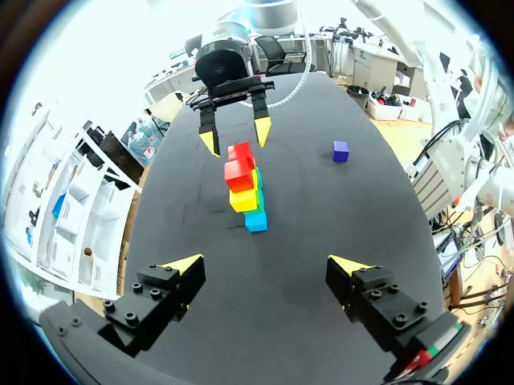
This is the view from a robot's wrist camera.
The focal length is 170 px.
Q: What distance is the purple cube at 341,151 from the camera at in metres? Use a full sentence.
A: From the viewpoint of this photo, the purple cube at 341,151 is 0.30 meters away.
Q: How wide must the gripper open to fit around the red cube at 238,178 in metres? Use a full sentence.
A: Side to side, the width of the red cube at 238,178 is about 0.03 meters.
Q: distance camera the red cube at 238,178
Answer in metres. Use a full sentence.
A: The photo places the red cube at 238,178 at a depth of 0.20 meters.
